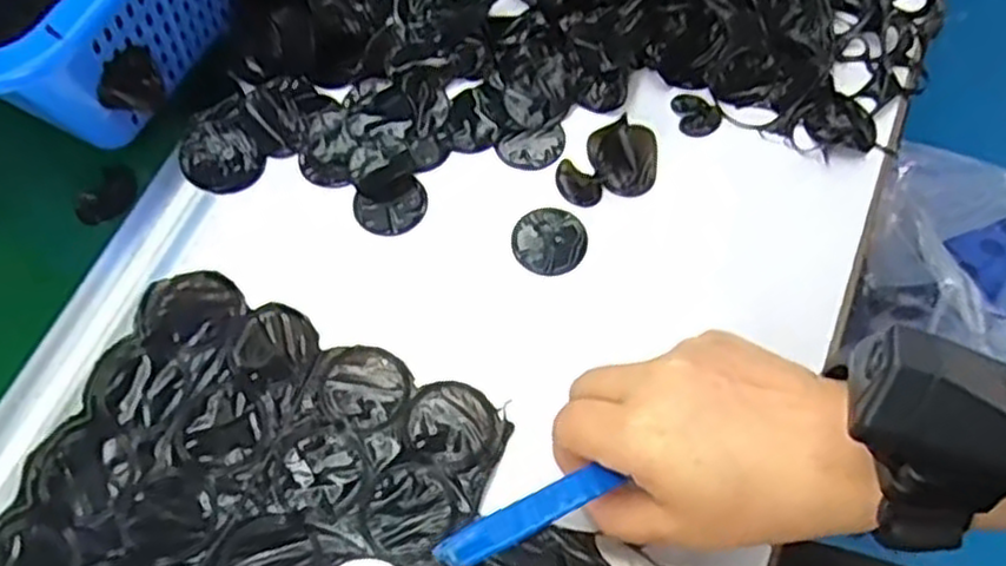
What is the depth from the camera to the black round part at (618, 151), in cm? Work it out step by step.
Opposite edges: (624, 115), (624, 197)
Actual size across the view ≈ 4.1 cm
Size in the image = 197 − 115 = 82 px
Focal length ≈ 840 px
Distance = focal length × actual size / size in the image = 840 × 4.1 / 82 = 42.0 cm
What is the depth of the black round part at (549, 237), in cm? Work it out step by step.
Opposite edges: (511, 241), (587, 241)
Actual size across the view ≈ 3.8 cm
Size in the image = 587 − 511 = 76 px
Distance = focal length × actual size / size in the image = 840 × 3.8 / 76 = 42.0 cm
